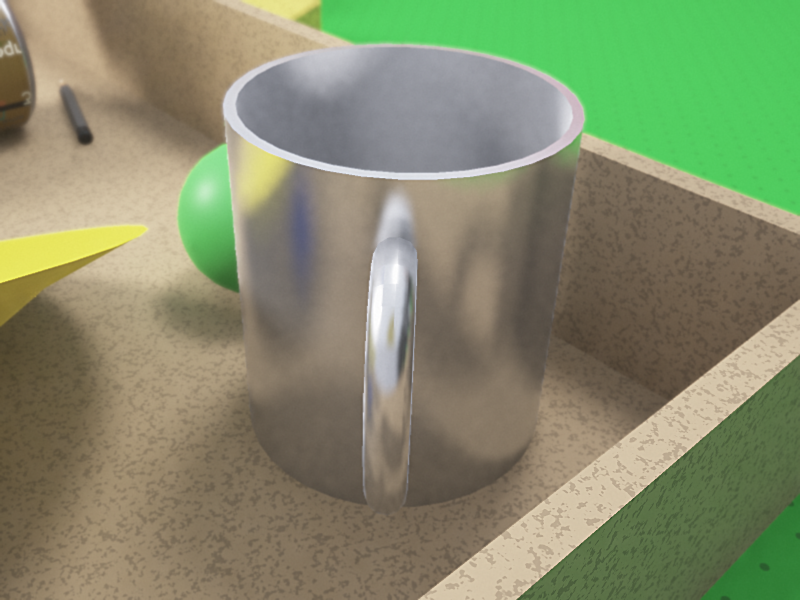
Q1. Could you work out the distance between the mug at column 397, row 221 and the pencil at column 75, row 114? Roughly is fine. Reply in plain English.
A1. roughly 314 mm

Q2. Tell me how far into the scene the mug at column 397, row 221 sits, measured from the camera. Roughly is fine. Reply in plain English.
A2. Depth: 189 mm.

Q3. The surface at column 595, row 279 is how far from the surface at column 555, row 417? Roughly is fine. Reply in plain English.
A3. That's roughly 48 mm.

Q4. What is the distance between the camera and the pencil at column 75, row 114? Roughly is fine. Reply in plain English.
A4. Maybe 443 mm.

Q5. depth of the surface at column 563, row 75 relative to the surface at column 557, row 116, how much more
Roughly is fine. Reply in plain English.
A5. Looks like 311 mm.

